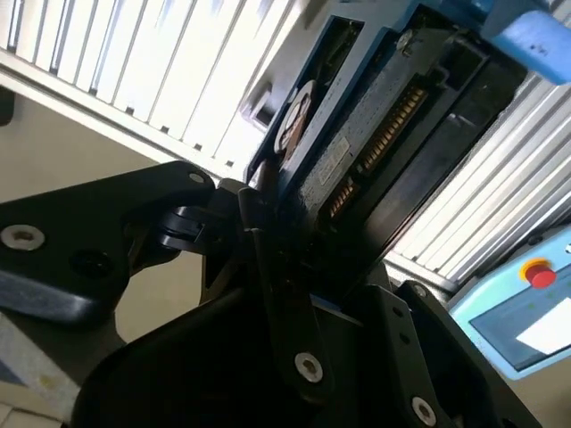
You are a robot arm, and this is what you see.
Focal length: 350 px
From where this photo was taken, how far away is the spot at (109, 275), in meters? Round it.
0.06 m
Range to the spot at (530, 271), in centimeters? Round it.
43 cm
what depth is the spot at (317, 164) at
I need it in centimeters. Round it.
12 cm
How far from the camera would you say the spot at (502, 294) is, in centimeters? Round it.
46 cm
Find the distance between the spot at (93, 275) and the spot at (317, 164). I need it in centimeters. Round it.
8 cm
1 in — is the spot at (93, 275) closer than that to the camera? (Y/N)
N
